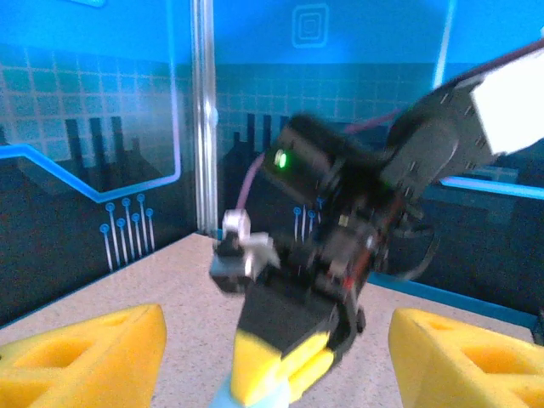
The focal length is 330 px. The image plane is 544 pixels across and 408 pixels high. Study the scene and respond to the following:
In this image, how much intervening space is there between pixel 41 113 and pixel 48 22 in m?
0.14

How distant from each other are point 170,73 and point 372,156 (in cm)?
59.4

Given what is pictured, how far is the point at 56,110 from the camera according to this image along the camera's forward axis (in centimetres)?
52.9

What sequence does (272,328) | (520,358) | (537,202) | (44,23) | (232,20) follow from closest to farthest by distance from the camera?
(520,358) < (272,328) < (44,23) < (537,202) < (232,20)

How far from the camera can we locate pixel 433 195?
60.6 centimetres

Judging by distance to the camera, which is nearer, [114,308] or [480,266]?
[114,308]

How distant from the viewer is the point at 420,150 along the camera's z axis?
8.83 inches

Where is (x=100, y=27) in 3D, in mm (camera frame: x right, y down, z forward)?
(-295, -303, 564)

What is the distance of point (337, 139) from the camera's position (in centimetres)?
26.3

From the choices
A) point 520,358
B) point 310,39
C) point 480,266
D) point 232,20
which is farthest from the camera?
point 232,20

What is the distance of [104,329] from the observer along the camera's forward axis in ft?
0.24

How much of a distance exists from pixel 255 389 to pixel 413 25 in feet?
1.97

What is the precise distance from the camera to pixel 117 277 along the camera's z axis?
63.5cm

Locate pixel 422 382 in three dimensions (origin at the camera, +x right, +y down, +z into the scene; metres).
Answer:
(0.034, 0.040, 0.073)

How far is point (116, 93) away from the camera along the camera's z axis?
2.010 feet

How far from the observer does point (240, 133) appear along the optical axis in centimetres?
78.1

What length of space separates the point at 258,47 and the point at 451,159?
0.58 metres

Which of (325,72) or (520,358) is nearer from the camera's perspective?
(520,358)

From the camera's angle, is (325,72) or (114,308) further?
(325,72)

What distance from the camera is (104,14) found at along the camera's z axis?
1.854 feet

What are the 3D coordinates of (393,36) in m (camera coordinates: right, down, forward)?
(0.212, -0.290, 0.571)

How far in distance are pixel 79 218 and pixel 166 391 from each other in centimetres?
35.8

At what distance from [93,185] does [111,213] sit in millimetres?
70
